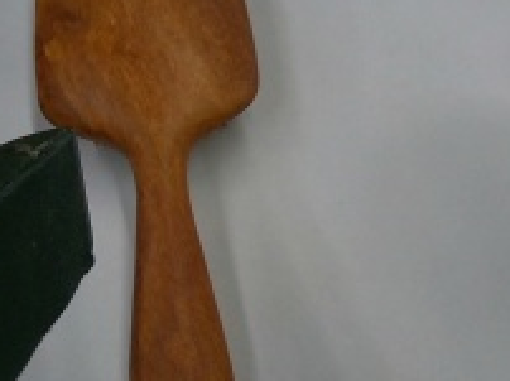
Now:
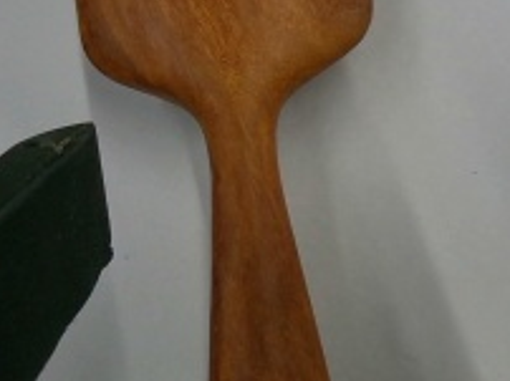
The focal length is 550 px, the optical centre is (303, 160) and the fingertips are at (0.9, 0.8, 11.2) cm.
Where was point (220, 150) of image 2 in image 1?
[144, 174]
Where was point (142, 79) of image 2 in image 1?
[86, 127]
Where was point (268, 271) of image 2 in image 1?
[179, 260]
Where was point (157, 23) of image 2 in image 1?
[99, 87]
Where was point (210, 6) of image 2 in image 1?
[139, 76]
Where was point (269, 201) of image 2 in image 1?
[180, 211]
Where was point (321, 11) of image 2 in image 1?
[220, 81]
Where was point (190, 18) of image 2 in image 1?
[124, 84]
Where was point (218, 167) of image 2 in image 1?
[142, 187]
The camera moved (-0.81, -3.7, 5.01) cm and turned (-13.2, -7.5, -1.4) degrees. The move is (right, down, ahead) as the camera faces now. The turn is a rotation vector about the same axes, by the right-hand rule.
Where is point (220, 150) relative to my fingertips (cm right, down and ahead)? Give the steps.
Same point in image 1: (144, 174)
Lens distortion: small
With the camera's turn undone = (144, 174) rotated by (13.2, 7.5, 1.4) degrees = (219, 44)
Parallax in y = 44 - 150 = -106 px
Pixels from centre = 44 - 160 = -116 px
Depth = (focal length * move down - pixels from centre * move ahead) / parallax = (550 * (-3.7) - (-116) * 5.01) / (-106) = (-2035 - (-581.16)) / (-106) = -1453.84 / (-106) = 13.7 cm
Right of the camera = (x - centre x) * depth / focal length = (220 - 303) * 13.7 / 550 = -2.1 cm
Down from the camera = (y - centre y) * depth / focal length = (150 - 160) * 13.7 / 550 = -0.2 cm
Offset = (right, down, depth) - fingertips = (-2.1, -0.2, 13.7) - (0.9, 0.8, 11.2) = (-3.0, -1.0, 2.5) cm
Between the fingers? no
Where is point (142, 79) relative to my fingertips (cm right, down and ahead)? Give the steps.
Same point in image 1: (86, 127)
Lens distortion: small
With the camera's turn undone = (86, 127) rotated by (13.2, 7.5, 1.4) degrees = (161, -5)
Parallax in y = -5 - 79 = -84 px
Pixels from centre = -5 - 160 = -165 px
Depth = (focal length * move down - pixels from centre * move ahead) / parallax = (550 * (-3.7) - (-165) * 5.01) / (-84) = (-2035 - (-826.65)) / (-84) = -1208.35 / (-84) = 14.4 cm
Right of the camera = (x - centre x) * depth / focal length = (142 - 303) * 14.4 / 550 = -4.2 cm
Down from the camera = (y - centre y) * depth / focal length = (79 - 160) * 14.4 / 550 = -2.1 cm
Offset = (right, down, depth) - fingertips = (-4.2, -2.1, 14.4) - (0.9, 0.8, 11.2) = (-5.1, -2.9, 3.2) cm
Between the fingers? no
